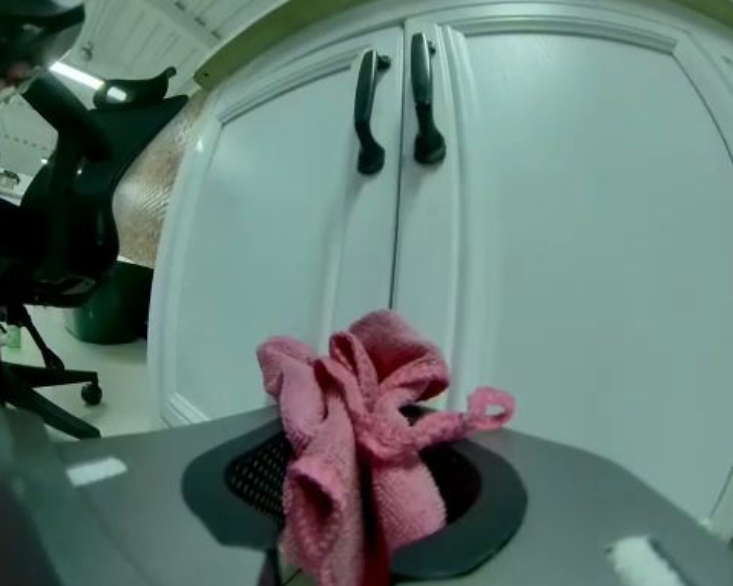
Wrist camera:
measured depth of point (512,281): 97 mm
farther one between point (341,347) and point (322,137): point (322,137)
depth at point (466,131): 111 mm
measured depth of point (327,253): 139 mm
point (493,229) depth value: 102 mm
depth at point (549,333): 88 mm
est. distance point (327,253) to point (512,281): 102 mm
